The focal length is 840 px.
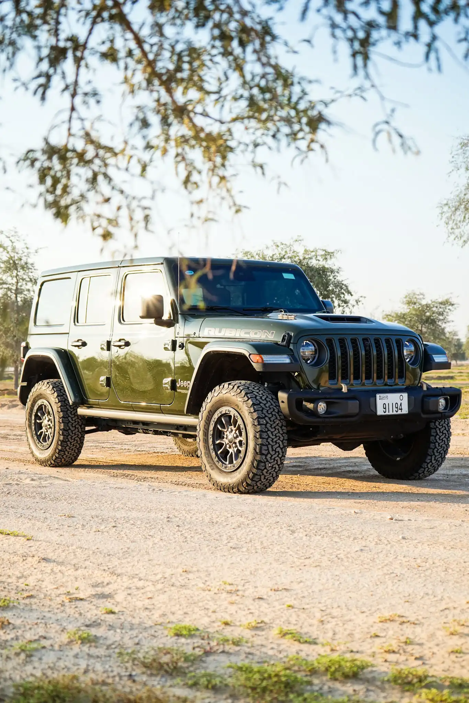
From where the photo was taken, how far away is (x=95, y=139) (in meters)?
4.34

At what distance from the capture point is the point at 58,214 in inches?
167

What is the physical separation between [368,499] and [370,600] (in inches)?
128

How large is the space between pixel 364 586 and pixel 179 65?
2.81 m

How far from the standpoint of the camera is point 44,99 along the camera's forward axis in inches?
169

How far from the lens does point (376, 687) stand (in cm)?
306

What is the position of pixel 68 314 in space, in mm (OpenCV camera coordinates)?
(-2022, -447, 10281)

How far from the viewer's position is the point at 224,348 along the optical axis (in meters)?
7.79

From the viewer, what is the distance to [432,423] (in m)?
8.62

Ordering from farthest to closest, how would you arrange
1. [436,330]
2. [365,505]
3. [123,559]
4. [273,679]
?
[436,330]
[365,505]
[123,559]
[273,679]

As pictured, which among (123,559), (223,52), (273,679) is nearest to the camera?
(273,679)

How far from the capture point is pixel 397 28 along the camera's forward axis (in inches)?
147

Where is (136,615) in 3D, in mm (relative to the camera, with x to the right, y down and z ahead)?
(-454, 1227, 3914)

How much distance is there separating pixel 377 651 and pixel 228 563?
1.58m

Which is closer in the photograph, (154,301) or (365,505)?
(365,505)

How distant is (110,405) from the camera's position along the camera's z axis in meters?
9.48

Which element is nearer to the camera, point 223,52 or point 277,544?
point 223,52

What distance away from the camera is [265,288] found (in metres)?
9.03

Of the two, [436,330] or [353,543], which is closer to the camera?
[353,543]

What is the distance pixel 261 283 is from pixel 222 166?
483cm

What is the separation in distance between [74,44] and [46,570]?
9.35ft

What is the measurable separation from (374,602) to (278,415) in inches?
136

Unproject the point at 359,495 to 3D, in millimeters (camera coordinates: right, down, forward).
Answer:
(1129, 1304, 7621)
